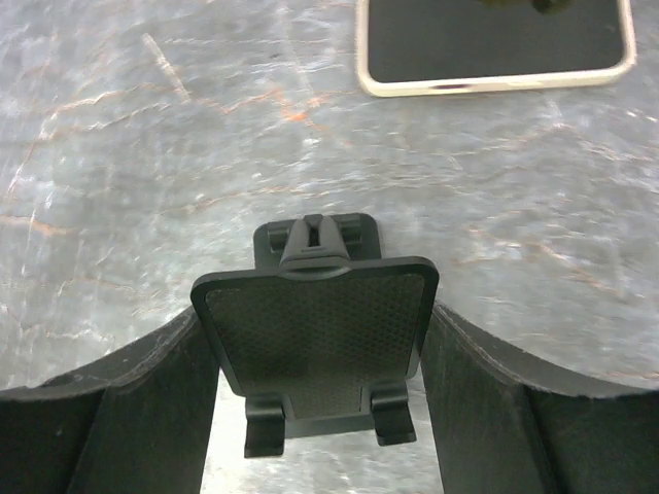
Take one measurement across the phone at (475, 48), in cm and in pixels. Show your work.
Physical size ≈ 15.4 cm
Endpoints: (357, 48), (635, 48)
Size in pixels = 635 − 357 = 278 px
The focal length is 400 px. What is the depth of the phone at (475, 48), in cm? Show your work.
Distance = focal length × physical size ÷ size in pixels = 400 × 15.4 ÷ 278 = 22.2 cm
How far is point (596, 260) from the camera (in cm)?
21.1
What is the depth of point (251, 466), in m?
0.216
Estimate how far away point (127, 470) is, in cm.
7.4
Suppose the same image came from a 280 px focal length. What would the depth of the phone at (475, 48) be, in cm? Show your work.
Distance = focal length × physical size ÷ size in pixels = 280 × 15.4 ÷ 278 = 15.5 cm
